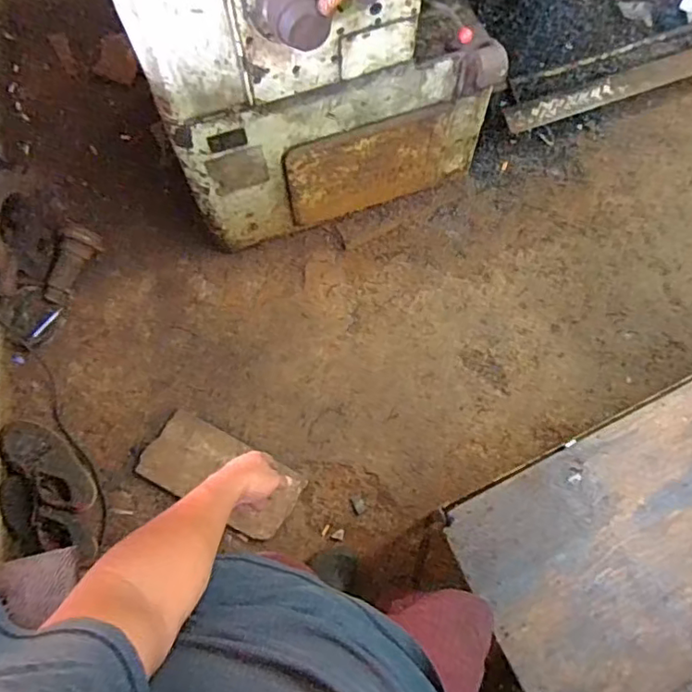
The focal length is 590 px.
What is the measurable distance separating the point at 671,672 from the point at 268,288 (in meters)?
1.266

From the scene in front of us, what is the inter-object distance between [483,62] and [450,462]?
3.064 ft

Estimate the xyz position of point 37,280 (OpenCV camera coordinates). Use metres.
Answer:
(-0.848, -0.179, 1.672)

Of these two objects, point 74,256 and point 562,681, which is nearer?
point 562,681

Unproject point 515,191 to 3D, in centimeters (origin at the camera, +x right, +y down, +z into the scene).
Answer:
(51.5, -46.5, 175.3)

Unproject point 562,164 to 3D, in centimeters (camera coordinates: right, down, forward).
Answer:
(67.8, -56.6, 180.1)

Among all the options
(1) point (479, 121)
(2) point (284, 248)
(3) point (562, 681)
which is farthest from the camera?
(2) point (284, 248)

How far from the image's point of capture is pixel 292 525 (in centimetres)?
146.9

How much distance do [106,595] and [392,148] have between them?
4.209 ft

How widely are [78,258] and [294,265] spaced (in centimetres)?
60.7

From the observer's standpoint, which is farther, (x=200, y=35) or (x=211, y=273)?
(x=211, y=273)

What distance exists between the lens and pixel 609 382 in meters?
1.565

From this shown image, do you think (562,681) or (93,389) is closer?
(562,681)

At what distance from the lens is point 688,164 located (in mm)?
1794

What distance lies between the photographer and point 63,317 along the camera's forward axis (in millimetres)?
1668

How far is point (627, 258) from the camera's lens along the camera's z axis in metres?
1.687

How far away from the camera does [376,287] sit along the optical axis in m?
1.671

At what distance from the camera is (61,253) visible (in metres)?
1.688

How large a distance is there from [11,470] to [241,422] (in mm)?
566

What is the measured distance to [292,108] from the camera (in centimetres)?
126.7

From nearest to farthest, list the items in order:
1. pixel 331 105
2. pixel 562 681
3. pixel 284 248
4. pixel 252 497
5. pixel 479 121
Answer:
1. pixel 252 497
2. pixel 562 681
3. pixel 331 105
4. pixel 479 121
5. pixel 284 248

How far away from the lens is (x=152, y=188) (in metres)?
1.712

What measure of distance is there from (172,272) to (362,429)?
2.303 ft
